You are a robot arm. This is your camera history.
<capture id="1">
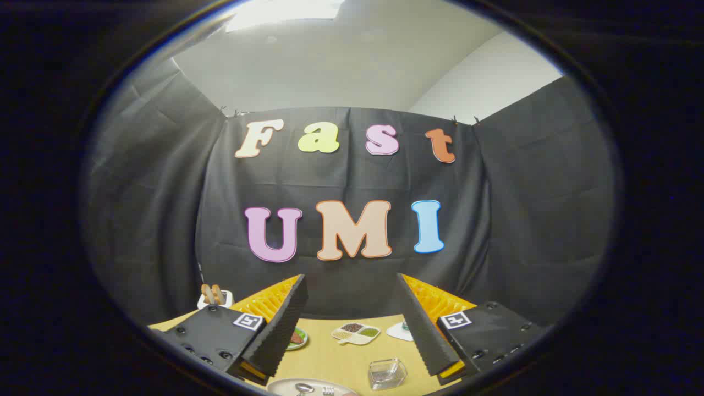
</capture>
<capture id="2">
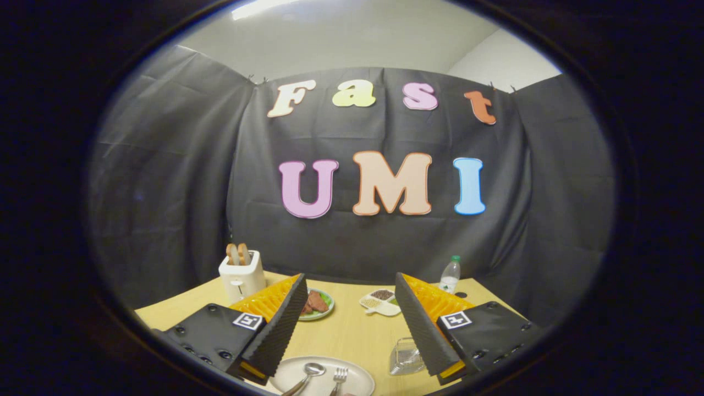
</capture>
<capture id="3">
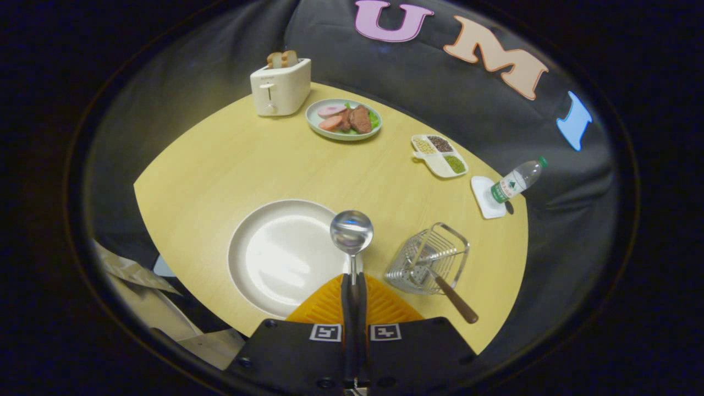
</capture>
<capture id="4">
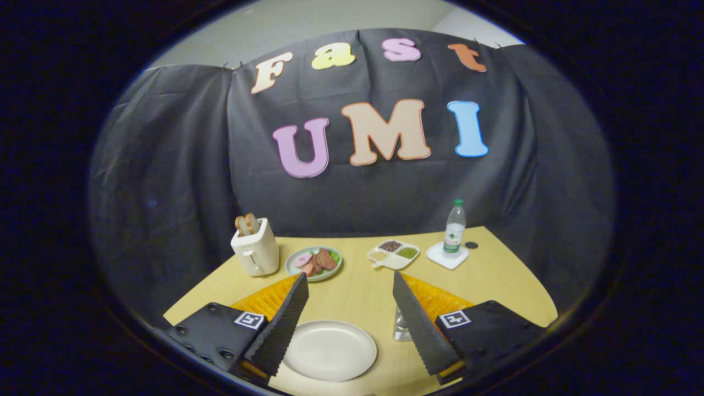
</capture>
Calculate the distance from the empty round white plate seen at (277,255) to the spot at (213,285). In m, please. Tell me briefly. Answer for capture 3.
Around 0.156 m, point to point.
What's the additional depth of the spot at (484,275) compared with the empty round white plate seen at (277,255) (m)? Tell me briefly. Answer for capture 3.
0.044 m farther.
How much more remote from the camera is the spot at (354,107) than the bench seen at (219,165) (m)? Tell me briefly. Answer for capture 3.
Close to 0.138 m.
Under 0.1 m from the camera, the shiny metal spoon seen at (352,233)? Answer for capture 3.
No
